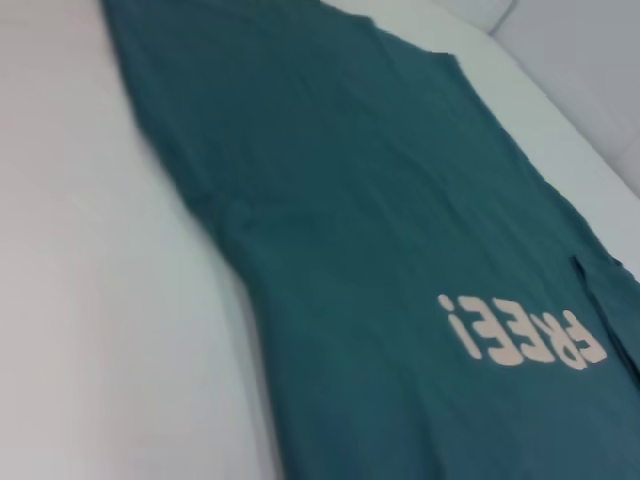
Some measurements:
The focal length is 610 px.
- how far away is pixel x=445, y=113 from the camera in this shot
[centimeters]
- The depth is 69.7 cm.
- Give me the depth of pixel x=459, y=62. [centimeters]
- Its depth is about 94.1 cm.
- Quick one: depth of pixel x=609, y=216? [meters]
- About 0.795 m.
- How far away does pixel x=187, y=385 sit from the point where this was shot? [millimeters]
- 248 mm or so.
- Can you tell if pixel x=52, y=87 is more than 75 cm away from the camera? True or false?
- False
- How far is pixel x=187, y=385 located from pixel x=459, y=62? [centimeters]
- 81.7 cm
